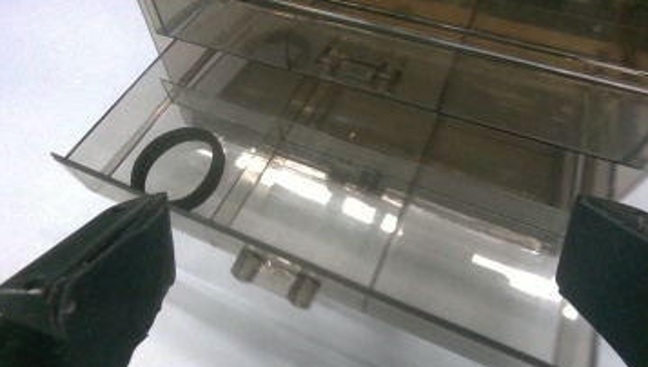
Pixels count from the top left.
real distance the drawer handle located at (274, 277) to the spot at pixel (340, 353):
0.055 metres
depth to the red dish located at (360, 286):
Not visible
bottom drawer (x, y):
(340, 233)
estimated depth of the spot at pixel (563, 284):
0.086 metres
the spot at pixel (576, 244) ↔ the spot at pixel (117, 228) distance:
0.092 metres
